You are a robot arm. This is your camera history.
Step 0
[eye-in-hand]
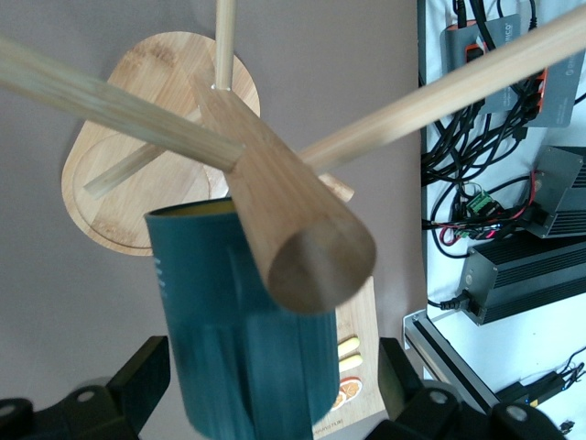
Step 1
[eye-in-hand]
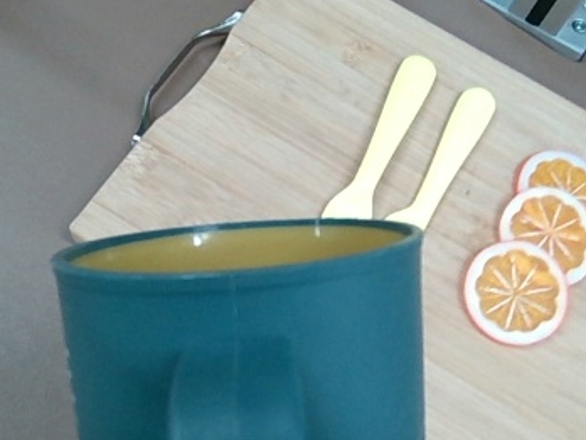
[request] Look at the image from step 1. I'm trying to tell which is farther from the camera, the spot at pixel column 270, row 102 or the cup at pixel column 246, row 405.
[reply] The spot at pixel column 270, row 102.
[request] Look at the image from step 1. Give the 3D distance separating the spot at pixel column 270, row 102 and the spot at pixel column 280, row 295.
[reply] ~0.294 m.
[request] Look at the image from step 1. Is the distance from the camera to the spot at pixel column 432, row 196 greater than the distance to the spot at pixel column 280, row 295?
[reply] Yes.
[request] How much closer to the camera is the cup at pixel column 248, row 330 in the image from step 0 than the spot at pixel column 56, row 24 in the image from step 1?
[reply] 0.304 m.
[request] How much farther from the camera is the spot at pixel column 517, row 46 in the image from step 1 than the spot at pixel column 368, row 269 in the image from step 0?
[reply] 0.367 m.
